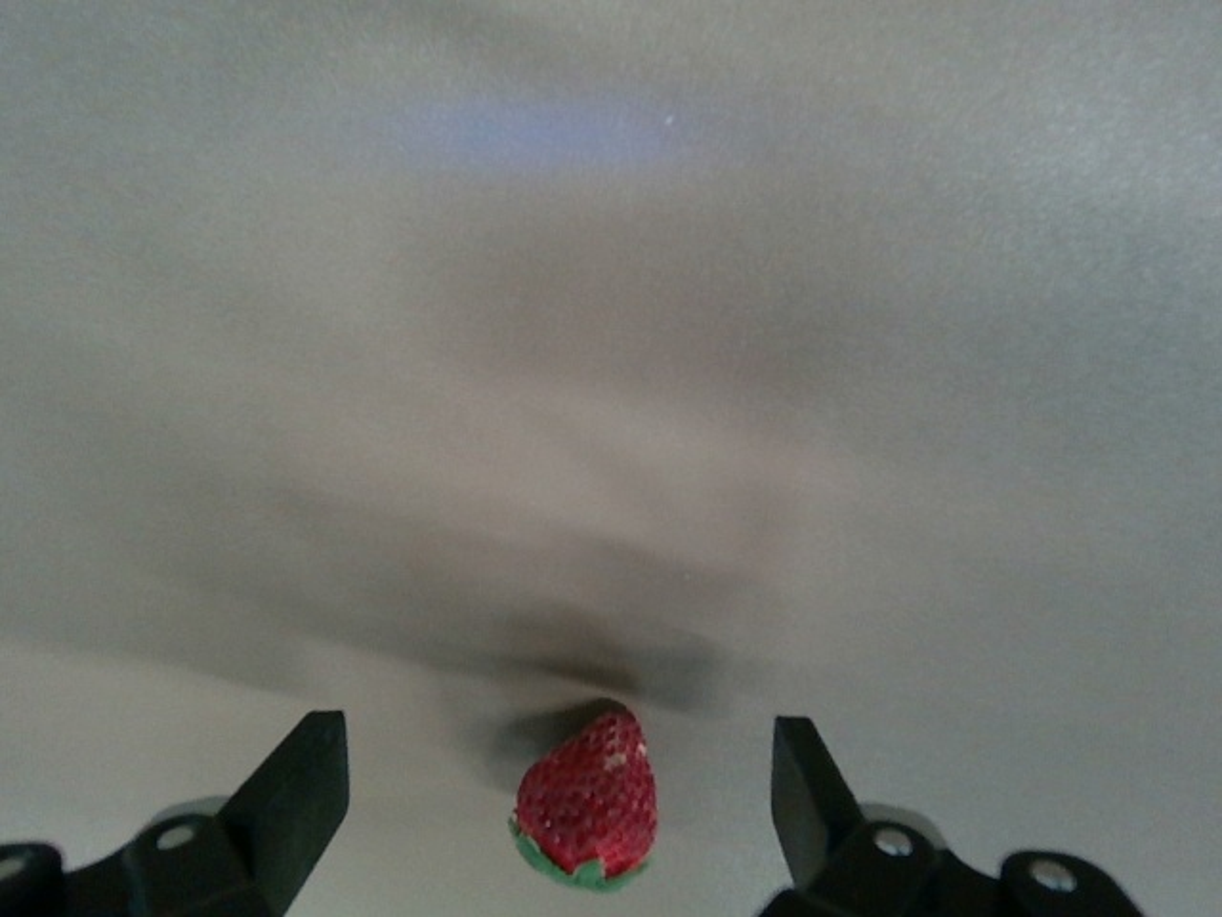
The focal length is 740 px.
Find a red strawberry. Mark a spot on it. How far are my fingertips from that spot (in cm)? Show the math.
Where the fingertips would meet: at (567, 730), depth ≈ 16.4 cm
Red strawberry: at (583, 822), depth ≈ 15.2 cm
Forward = object depth - fingertip depth = 15.2 - 16.4 = -1.2 cm
Right of the fingertips ≈ 0.4 cm
Down from the fingertips ≈ 1.5 cm
Distance = √(forward² + right² + down²) = √((-1.2)² + 0.4² + 1.5²) = 2.0 cm
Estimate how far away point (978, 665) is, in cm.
16.2
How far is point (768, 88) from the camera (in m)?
0.12
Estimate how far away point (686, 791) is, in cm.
18.2
